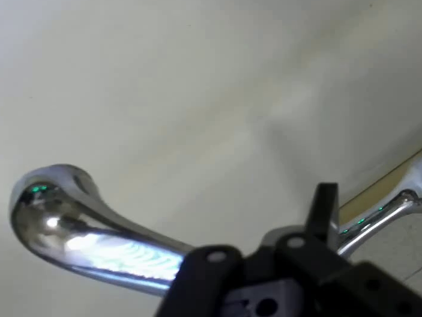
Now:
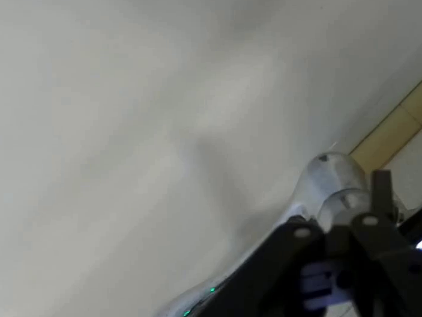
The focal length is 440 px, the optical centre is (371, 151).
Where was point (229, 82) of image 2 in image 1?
[306, 80]
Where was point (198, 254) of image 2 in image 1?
[248, 223]
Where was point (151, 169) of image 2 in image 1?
[226, 143]
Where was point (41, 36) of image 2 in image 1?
[165, 18]
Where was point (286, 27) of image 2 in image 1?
[364, 42]
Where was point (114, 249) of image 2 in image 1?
[179, 207]
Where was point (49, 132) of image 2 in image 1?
[151, 97]
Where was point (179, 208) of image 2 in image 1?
[242, 181]
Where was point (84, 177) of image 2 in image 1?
[170, 141]
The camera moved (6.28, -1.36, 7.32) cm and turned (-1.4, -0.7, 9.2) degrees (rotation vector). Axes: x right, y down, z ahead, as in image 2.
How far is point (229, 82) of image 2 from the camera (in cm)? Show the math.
Match in image 1: (306, 80)
Lens distortion: small
Corrected for the turn = (306, 80) rotated by (1.4, 0.7, -9.2) degrees = (300, 80)
Parallax in x = 300 - 229 = 71 px
Pixels from centre = 300 - 371 = -71 px
Depth = (focal length * move right - pixels from centre * move ahead) / parallax = (440 * 6.28 - (-71) * 7.32) / 71 = (2763.2 - (-519.72)) / 71 = 3282.92 / 71 = 46.2 cm
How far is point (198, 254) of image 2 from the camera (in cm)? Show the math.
Match in image 1: (248, 223)
Lens distortion: small
Corrected for the turn = (248, 223) rotated by (1.4, 0.7, -9.2) degrees = (266, 230)
Parallax in x = 266 - 198 = 68 px
Pixels from centre = 266 - 371 = -105 px
Depth = (focal length * move right - pixels from centre * move ahead) / parallax = (440 * 6.28 - (-105) * 7.32) / 68 = (2763.2 - (-768.6)) / 68 = 3531.8 / 68 = 51.9 cm
